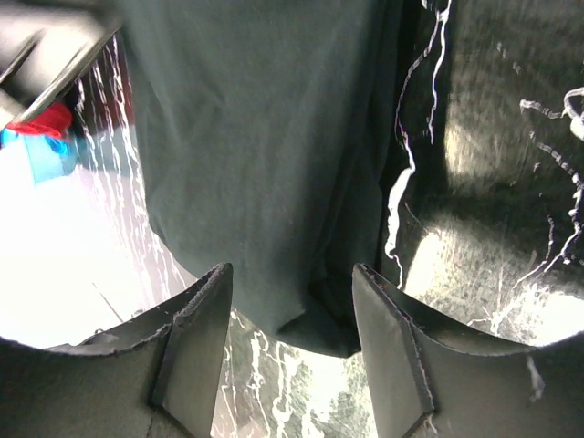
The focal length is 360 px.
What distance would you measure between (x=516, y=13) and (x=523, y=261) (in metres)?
0.091

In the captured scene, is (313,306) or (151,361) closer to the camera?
(151,361)

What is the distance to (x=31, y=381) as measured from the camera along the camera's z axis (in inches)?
1.61

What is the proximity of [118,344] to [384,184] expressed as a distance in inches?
5.60

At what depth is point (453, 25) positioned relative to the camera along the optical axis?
13.6cm

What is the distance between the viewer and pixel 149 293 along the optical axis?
0.525 meters

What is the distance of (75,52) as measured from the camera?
214 millimetres

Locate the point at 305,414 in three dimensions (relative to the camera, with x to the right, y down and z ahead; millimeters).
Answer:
(8, 160, 296)

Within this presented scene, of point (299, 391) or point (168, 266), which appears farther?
point (168, 266)

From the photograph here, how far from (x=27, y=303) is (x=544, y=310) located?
1.003 metres

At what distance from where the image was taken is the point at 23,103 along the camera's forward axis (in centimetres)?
23.2

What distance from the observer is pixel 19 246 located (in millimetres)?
769

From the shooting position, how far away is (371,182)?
17.6 cm

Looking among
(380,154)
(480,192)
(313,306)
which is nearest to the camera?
(480,192)

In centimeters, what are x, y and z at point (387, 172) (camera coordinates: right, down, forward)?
(4.5, -2.5, 17.6)

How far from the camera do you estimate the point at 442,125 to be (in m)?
0.150

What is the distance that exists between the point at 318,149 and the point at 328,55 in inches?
1.55

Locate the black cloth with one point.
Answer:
[275, 164]
